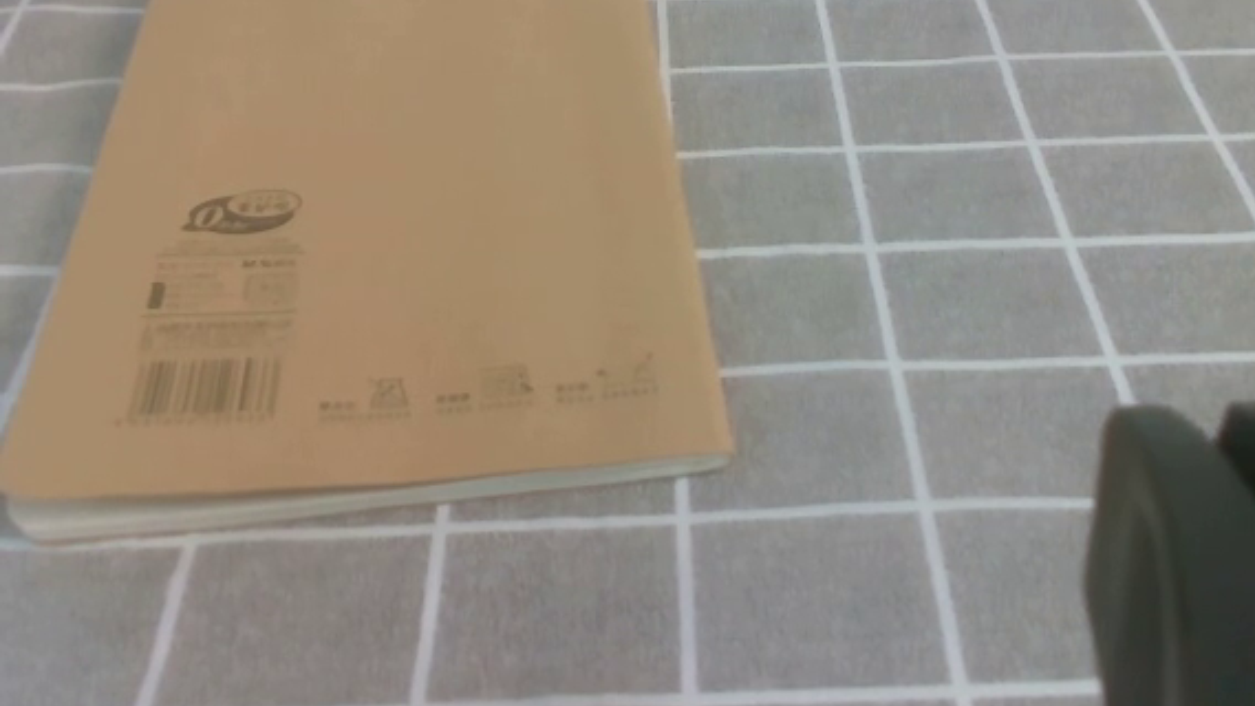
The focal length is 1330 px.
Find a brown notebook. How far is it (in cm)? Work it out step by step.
Position in the image: (395, 208)
Endpoints: (69, 253), (680, 183)
Size in pixels = sqrt((680 - 69)^2 + (253 - 183)^2) = 615 px
Real size ≈ 15.3 cm
Distance = focal length * real size / size in pixels = 1330 * 15.3 / 615 = 33.1 cm
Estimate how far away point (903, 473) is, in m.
0.284
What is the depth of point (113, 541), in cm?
27.9
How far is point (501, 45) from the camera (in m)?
0.395
